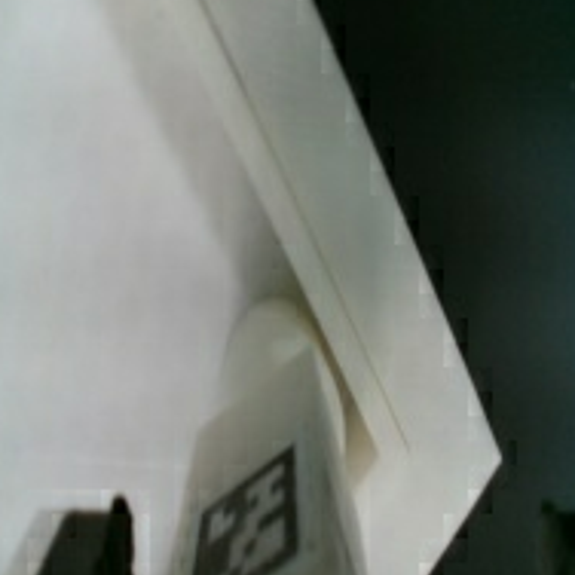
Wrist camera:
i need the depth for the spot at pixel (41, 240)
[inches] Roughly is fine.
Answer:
Approx. 5 in
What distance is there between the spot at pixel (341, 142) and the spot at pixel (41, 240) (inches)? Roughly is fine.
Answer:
Approx. 3 in
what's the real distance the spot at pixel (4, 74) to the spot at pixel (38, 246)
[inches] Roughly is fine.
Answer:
Approx. 1 in
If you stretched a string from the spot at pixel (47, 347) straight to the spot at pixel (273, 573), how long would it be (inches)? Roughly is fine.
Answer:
Approx. 4 in
